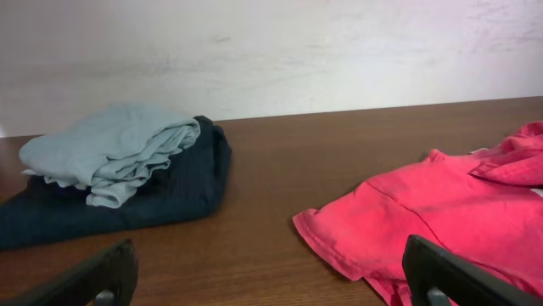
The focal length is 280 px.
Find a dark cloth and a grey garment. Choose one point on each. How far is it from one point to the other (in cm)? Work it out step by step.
Dark cloth: at (47, 216), depth: about 31.2 cm
Grey garment: at (104, 155), depth: about 32.0 cm
Gap across the image: about 9.2 cm
Depth gap = 32.0 - 31.2 = 0.8 cm
Straight-line distance = sqrt(gap across the image^2 + depth gap^2) = sqrt(9.2^2 + 0.8^2) = 9.2 cm
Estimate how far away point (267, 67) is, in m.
0.569
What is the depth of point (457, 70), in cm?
60.6
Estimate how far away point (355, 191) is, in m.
0.355
